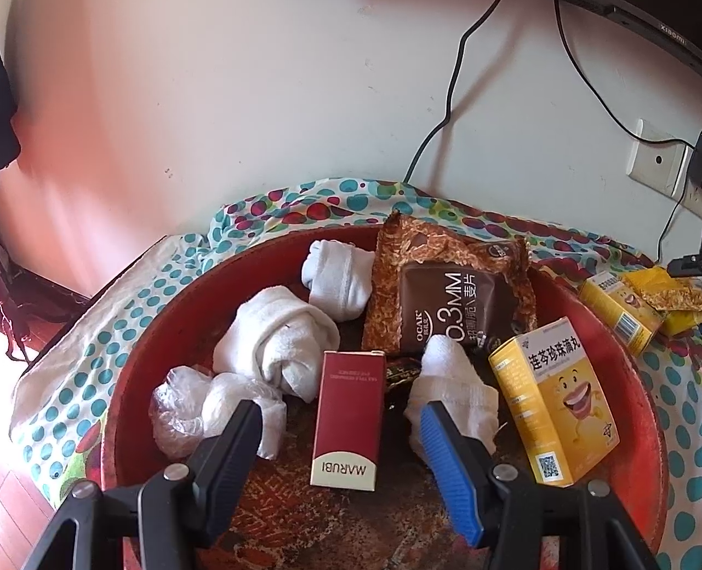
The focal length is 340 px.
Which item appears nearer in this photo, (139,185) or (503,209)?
(503,209)

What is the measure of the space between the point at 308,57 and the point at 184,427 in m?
0.45

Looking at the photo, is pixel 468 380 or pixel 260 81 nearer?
pixel 468 380

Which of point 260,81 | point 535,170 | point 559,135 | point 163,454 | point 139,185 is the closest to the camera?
point 163,454

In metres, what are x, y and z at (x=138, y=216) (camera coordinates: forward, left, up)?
(0.651, 0.484, 0.169)

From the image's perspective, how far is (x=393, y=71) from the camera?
36.2cm

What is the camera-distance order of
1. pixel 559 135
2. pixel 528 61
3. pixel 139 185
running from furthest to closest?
pixel 139 185 > pixel 559 135 > pixel 528 61

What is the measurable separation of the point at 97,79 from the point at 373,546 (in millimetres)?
857

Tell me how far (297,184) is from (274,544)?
47.2cm

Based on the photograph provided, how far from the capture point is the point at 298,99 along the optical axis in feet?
1.37

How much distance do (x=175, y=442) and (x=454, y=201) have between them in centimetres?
41.1

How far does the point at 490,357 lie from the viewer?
178 millimetres

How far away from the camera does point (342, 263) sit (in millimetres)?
226

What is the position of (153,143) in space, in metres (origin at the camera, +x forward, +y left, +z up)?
(0.526, 0.373, 0.282)

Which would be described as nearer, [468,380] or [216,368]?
[468,380]

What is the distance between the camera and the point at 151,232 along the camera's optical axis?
2.192 feet

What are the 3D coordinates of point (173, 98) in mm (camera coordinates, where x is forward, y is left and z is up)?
(460, 301, 333)

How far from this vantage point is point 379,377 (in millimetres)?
146

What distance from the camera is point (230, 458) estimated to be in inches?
3.05

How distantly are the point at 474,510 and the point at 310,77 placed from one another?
481 mm

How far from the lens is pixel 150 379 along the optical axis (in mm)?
159

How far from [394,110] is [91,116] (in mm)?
667

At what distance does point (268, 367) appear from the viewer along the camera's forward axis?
158 mm
